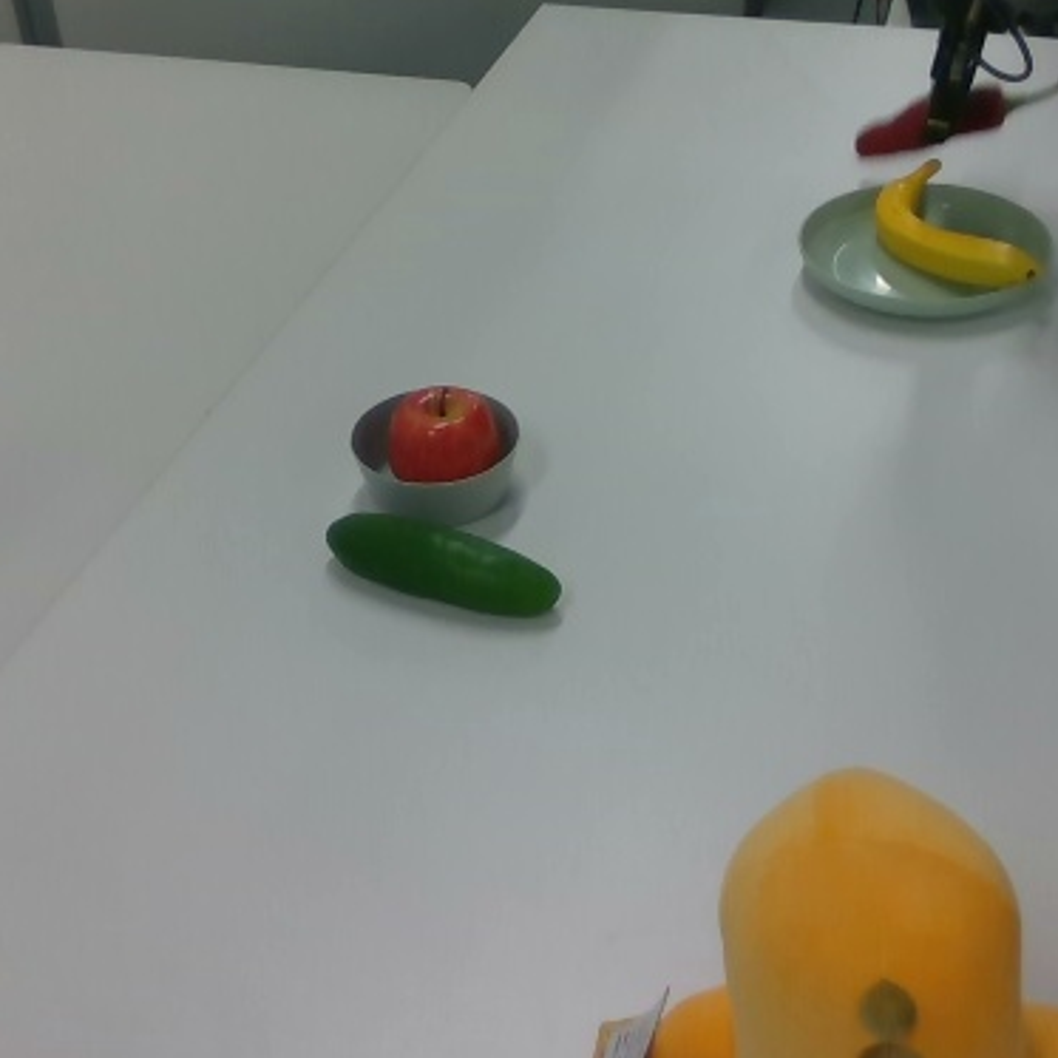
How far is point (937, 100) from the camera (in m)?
1.392
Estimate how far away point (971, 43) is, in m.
1.367
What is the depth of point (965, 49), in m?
1.371
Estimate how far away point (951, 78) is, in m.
1.364
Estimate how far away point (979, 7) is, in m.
1.339
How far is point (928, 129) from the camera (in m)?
1.456
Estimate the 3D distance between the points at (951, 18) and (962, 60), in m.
0.035
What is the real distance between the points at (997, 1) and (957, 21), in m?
0.034
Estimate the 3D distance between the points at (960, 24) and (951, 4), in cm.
1.8
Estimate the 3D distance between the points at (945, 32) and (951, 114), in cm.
6.6
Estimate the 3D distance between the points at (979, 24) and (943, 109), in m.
0.080
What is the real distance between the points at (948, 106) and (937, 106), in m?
0.009
